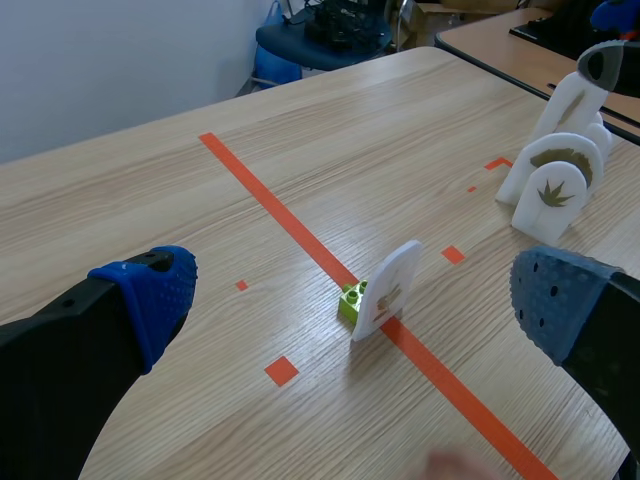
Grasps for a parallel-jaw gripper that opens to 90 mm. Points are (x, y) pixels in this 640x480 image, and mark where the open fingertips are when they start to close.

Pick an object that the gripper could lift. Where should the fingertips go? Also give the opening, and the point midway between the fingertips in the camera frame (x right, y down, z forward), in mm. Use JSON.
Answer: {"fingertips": [[343, 310], [422, 262]], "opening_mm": 84, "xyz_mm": [48, 28, 304]}

